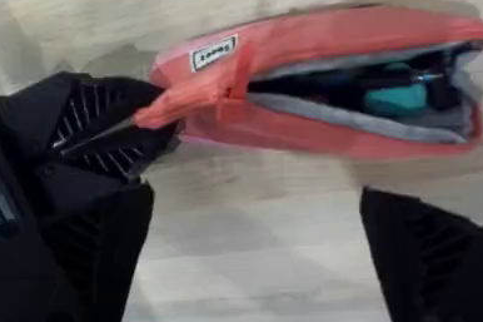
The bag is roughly 9 cm across.
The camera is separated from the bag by 30 cm.
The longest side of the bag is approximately 21 cm.
